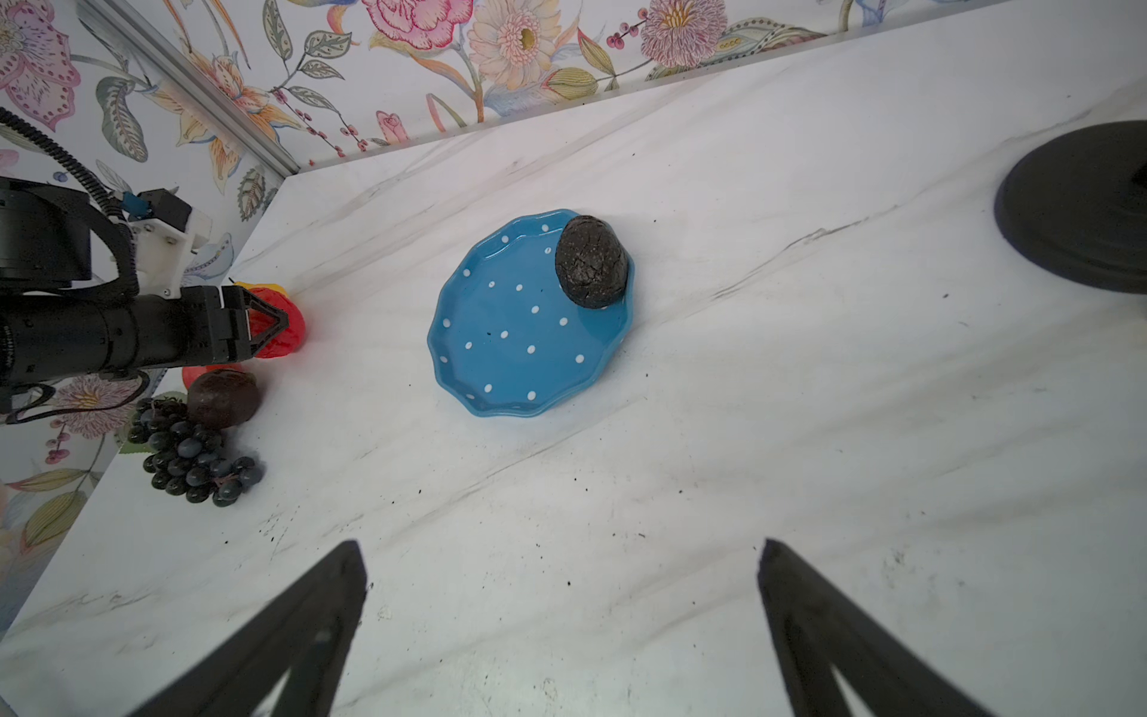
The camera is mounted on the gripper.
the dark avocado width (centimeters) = 5.7
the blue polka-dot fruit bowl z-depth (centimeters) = 35.9
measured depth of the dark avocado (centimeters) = 29.7
